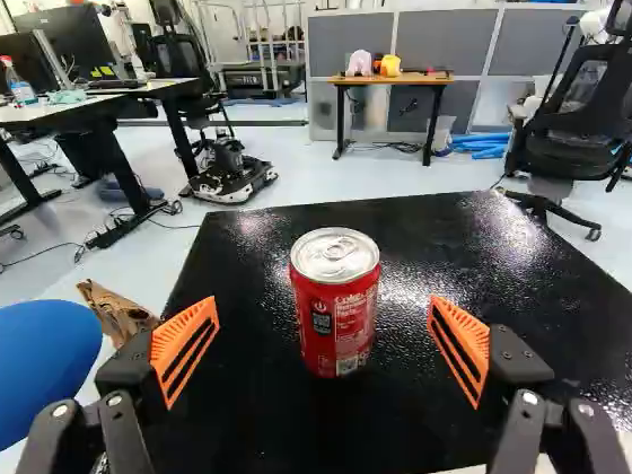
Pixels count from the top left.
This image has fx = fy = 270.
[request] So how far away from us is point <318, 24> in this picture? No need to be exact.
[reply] Roughly 244 centimetres.
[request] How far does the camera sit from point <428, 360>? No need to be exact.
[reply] 21 centimetres.
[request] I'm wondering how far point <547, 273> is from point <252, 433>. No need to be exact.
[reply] 32 centimetres
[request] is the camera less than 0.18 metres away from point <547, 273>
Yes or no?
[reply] No
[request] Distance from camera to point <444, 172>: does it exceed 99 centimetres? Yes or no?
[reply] Yes
